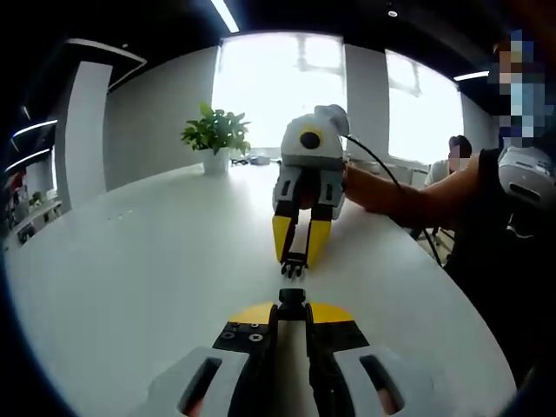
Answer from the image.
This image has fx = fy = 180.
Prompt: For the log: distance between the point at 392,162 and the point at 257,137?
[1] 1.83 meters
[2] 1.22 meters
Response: 1

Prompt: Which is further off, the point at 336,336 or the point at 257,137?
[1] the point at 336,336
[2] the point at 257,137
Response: 2

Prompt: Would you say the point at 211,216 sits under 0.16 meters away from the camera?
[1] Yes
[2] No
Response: 2

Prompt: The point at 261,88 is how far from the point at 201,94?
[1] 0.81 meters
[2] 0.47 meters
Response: 1

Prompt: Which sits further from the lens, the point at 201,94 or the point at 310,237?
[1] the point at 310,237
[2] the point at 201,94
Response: 2

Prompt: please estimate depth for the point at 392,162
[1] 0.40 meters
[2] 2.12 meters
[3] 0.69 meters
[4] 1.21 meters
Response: 2

